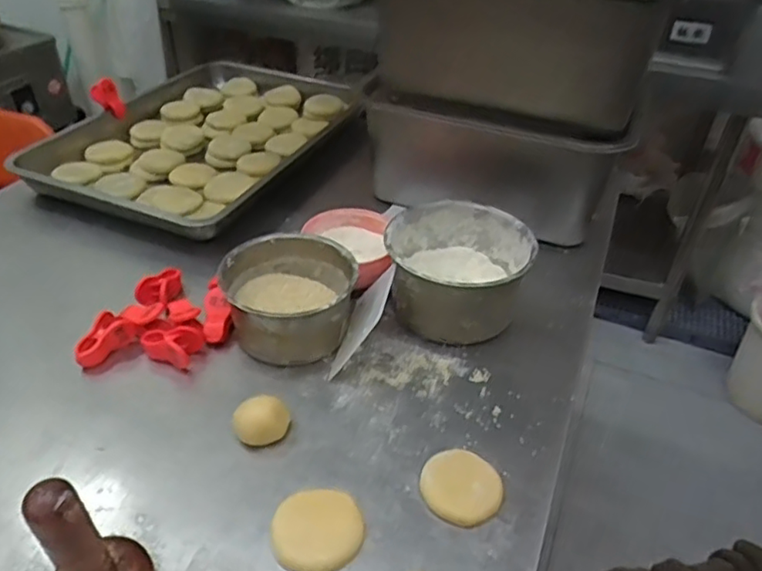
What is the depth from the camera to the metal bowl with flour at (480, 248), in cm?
66.3
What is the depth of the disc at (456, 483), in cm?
49.7
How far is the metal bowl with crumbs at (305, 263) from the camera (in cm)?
63.2
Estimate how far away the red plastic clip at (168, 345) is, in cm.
60.6
